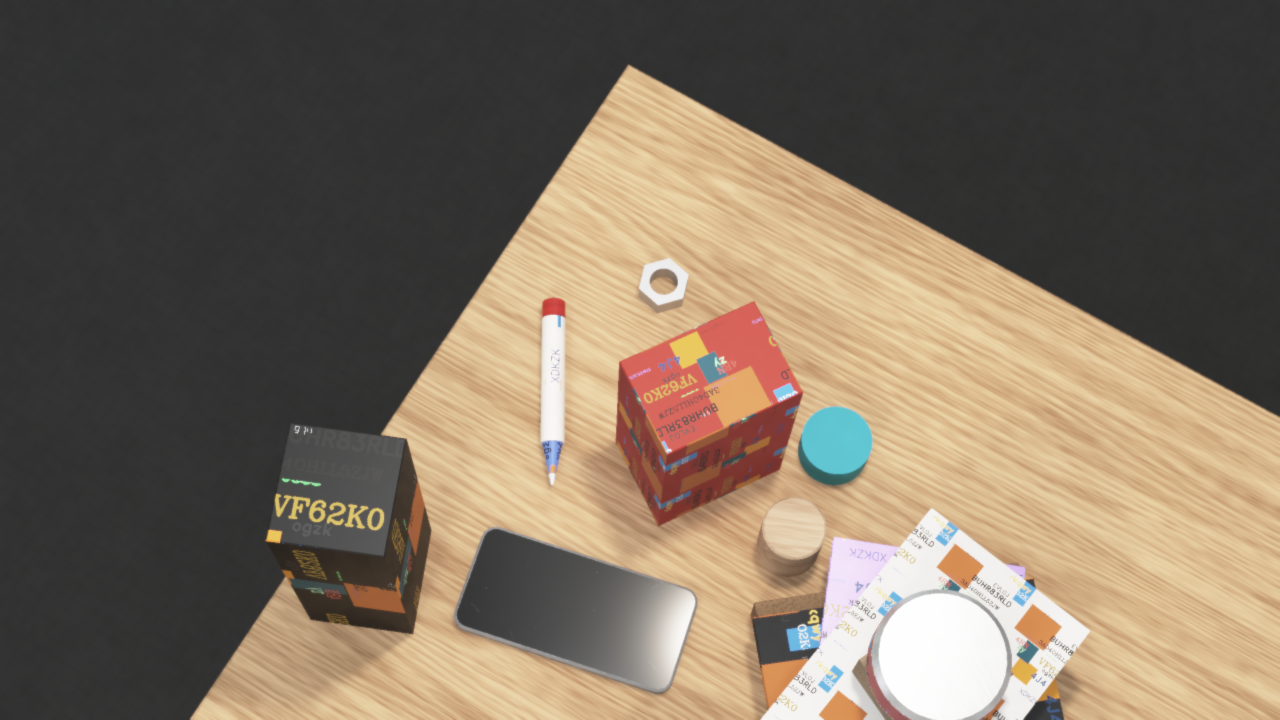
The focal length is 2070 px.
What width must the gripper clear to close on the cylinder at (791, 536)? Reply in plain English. The physical width of the cylinder at (791, 536) comes out to 0.04 meters.
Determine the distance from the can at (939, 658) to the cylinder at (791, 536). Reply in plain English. A straight line from the can at (939, 658) to the cylinder at (791, 536) would be 0.17 meters long.
